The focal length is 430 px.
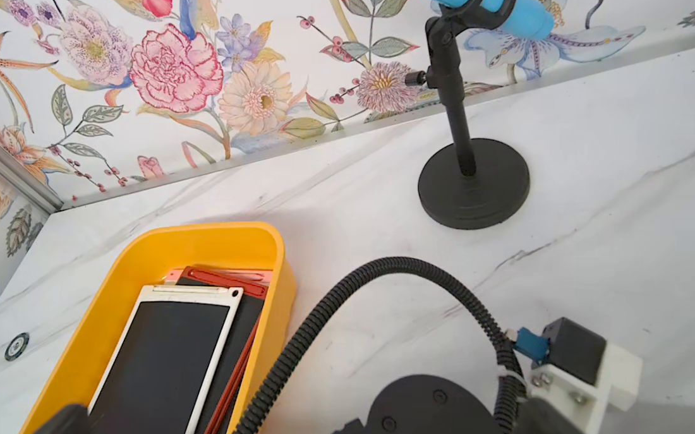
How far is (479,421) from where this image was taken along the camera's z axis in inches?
7.46

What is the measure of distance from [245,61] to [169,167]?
0.271 metres

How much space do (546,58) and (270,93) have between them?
0.364 m

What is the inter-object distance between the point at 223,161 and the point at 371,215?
33.0 cm

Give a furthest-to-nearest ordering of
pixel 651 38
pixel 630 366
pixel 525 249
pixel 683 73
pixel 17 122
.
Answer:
pixel 17 122, pixel 651 38, pixel 683 73, pixel 525 249, pixel 630 366

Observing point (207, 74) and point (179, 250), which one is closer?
point (179, 250)

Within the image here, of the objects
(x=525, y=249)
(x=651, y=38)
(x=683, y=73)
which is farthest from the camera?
(x=651, y=38)

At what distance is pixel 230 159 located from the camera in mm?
712

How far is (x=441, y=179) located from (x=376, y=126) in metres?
0.185

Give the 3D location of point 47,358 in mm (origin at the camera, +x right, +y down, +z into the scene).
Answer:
(-419, 183, 550)

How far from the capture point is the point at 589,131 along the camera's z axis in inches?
18.98

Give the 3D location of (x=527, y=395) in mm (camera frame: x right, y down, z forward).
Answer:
(101, 95, 264)

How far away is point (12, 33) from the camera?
21.83 inches

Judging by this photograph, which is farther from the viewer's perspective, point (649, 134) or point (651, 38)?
point (651, 38)

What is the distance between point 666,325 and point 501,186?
0.168 meters

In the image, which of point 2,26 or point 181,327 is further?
point 2,26

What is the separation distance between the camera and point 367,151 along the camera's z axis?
58.3 centimetres

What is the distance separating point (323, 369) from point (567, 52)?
0.457 m

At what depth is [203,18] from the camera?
52.8 cm

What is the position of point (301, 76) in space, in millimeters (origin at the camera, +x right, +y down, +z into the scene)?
(-69, -185, 584)

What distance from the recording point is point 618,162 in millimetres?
451

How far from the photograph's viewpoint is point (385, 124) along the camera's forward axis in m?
0.633

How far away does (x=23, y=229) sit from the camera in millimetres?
784
